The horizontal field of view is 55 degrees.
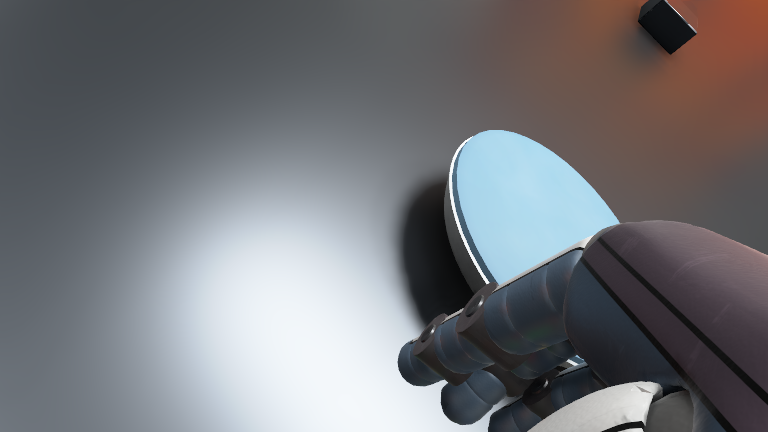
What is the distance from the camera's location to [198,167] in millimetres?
331

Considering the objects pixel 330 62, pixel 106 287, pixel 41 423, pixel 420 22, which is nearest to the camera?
pixel 41 423

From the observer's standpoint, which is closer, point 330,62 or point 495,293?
point 495,293

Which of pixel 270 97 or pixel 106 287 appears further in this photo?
pixel 270 97

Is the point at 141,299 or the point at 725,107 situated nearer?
the point at 141,299

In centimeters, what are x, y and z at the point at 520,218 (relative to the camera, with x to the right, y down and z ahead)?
(7.5, 0.1, 40.0)

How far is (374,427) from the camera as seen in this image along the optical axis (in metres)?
0.311

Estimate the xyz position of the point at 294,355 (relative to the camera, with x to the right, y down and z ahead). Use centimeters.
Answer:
(-3.8, 5.9, 30.6)

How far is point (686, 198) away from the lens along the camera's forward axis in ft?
2.209

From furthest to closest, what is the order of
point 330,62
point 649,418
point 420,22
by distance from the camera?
point 420,22
point 330,62
point 649,418

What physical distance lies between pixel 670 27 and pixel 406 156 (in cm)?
58.9

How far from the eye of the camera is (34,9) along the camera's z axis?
0.323 meters

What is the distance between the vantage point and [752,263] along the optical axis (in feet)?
0.288

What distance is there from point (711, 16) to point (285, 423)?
1.120 m

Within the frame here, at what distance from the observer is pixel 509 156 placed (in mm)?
433

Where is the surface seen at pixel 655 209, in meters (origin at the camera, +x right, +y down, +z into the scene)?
(0.229, -0.005, 0.617)

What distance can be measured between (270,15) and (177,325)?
21.9 cm

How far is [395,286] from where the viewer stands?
368 mm

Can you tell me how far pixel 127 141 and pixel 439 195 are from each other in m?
0.188

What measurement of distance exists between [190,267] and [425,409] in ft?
0.408

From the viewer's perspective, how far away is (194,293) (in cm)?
29.3

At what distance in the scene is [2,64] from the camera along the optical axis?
0.297 metres

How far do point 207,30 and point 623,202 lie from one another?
359 millimetres
